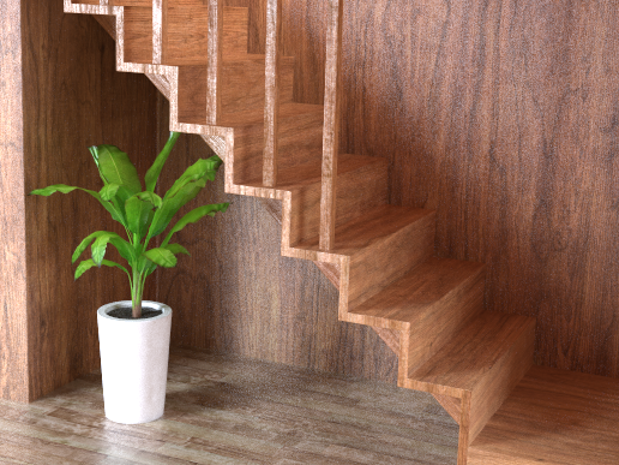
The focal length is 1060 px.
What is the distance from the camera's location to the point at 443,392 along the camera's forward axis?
10.4 feet

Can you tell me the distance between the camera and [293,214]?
3.29m

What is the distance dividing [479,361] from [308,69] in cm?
135

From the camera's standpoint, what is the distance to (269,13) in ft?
10.5

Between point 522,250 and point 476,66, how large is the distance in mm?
683

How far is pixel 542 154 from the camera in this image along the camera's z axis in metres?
3.74

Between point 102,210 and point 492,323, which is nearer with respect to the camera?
point 492,323

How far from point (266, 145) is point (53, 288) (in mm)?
1108

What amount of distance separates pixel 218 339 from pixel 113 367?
857 millimetres

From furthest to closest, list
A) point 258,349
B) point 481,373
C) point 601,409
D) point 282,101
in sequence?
1. point 258,349
2. point 282,101
3. point 601,409
4. point 481,373

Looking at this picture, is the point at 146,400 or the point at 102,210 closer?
the point at 146,400

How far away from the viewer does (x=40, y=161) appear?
3.75m

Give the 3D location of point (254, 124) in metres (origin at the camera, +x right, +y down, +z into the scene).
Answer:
(-0.17, -0.35, 3.42)

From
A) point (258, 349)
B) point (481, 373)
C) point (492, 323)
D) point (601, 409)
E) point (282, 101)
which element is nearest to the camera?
point (481, 373)

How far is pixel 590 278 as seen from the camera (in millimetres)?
3751

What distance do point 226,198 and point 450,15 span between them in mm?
1188

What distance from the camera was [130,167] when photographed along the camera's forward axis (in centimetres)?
379

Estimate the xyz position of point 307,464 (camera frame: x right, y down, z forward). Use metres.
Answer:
(0.00, 0.74, 3.43)

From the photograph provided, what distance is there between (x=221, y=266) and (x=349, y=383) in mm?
730

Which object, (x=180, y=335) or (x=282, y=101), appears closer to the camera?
(x=282, y=101)

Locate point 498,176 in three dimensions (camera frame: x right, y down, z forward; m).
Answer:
(0.68, -0.20, 3.82)

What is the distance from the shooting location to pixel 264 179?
3.33 m

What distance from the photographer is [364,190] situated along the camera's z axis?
381 cm
